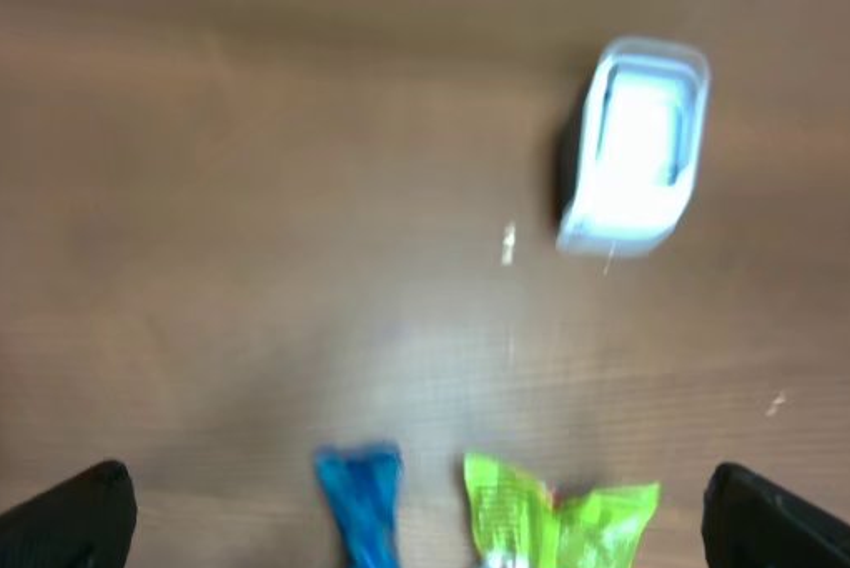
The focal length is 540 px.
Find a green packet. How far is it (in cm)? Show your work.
Position in the image: (554, 548)
Opposite edges: (471, 521), (636, 547)
Size in the image = sqrt((636 - 471)^2 + (547 - 521)^2) = 167 px
Physical size ≈ 11.3 cm
Depth = focal length * physical size / size in the image = 540 * 11.3 / 167 = 36.5 cm
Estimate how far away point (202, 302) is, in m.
0.416
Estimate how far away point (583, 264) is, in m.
0.464
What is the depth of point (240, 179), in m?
0.445
